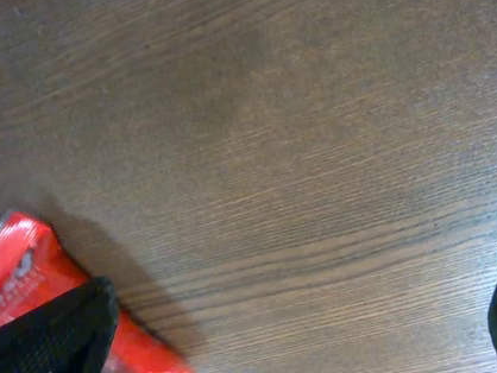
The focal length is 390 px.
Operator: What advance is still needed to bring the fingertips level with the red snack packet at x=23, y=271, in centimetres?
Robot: 13 centimetres
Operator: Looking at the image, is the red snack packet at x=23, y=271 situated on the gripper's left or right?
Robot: left
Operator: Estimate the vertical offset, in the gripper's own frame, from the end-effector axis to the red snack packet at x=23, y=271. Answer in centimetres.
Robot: down: 11 centimetres
